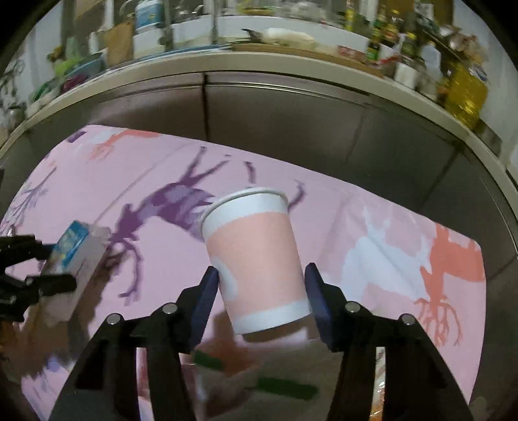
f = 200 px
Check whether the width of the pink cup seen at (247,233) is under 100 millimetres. yep
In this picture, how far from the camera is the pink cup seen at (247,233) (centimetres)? approximately 10.5 centimetres
